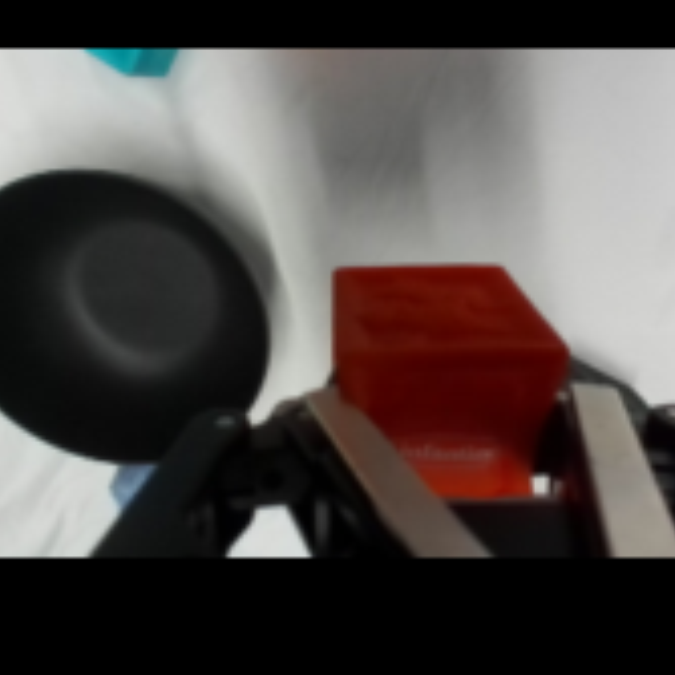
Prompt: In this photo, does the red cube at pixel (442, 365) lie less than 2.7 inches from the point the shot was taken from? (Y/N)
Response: N

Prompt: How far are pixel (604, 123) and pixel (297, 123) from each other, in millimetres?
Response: It comes to 173 millimetres.

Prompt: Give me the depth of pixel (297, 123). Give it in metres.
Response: Roughly 0.271 metres.

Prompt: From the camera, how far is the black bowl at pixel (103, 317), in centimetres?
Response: Looks like 32.1 centimetres.

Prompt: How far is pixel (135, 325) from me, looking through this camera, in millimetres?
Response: It's about 324 millimetres away.

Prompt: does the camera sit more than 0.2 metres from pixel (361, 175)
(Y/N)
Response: Y

